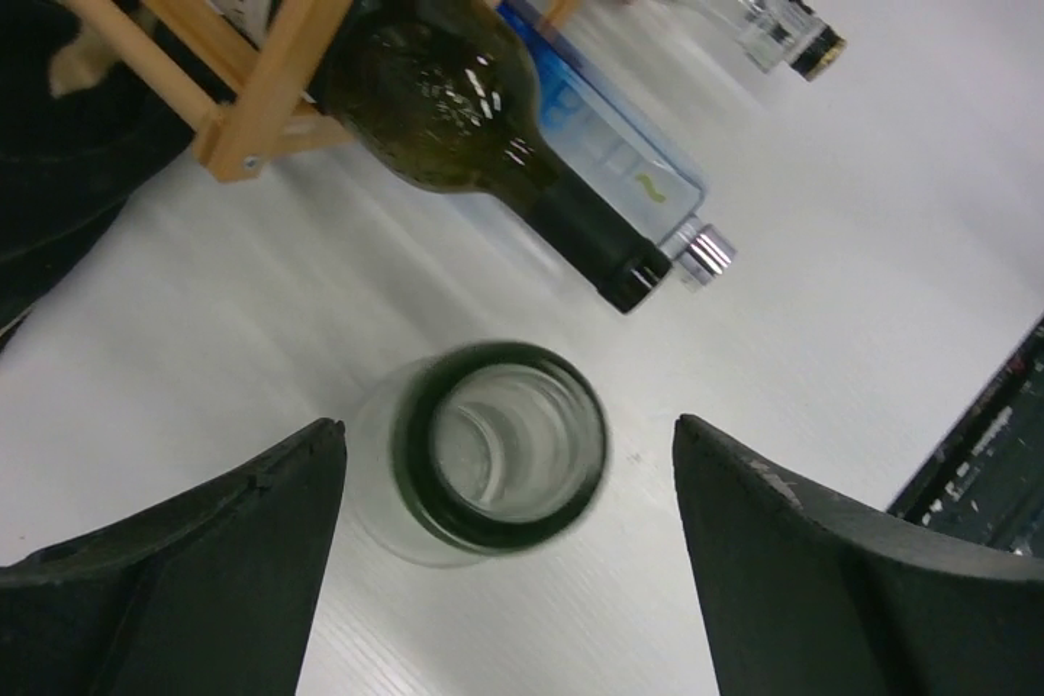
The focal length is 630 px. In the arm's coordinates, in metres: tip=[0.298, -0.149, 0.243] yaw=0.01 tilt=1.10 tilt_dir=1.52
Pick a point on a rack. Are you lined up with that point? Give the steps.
Rack: pixel (267, 126)
Spot straight below the gripper: (465, 463)
Error right in the image: about -0.080 m
Error up in the image: about 0.113 m
Image right, in the arm's axes = (cos(yaw), sin(yaw)) = (cos(0.01), sin(0.01)) = (1.000, 0.010)
Image up, in the arm's axes = (-sin(yaw), cos(yaw)) = (-0.010, 1.000)
Move = error right * image right + error up * image up = -0.080 * (1.000, 0.010) + 0.113 * (-0.010, 1.000) = (-0.081, 0.112) m
Target = tip + move = (0.298, -0.149) + (-0.081, 0.112) = (0.217, -0.037) m
Distance to move = sqrt((-0.081)^2 + 0.112^2) = 0.138 m
Lined up (within 0.02 m)? 0.138 >= 0.02, so no
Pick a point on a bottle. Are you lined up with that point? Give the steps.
Bottle: pixel (596, 129)
Spot straight below the gripper: (465, 463)
Error right in the image: about 0.072 m
Error up in the image: about 0.191 m
Image right, in the arm's axes = (cos(yaw), sin(yaw)) = (cos(0.01), sin(0.01)) = (1.000, 0.010)
Image up, in the arm's axes = (-sin(yaw), cos(yaw)) = (-0.010, 1.000)
Move = error right * image right + error up * image up = 0.072 * (1.000, 0.010) + 0.191 * (-0.010, 1.000) = (0.070, 0.192) m
Target = tip + move = (0.298, -0.149) + (0.070, 0.192) = (0.368, 0.043) m
Distance to move = sqrt(0.070^2 + 0.192^2) = 0.204 m
Lined up (within 0.02 m)? 0.204 >= 0.02, so no
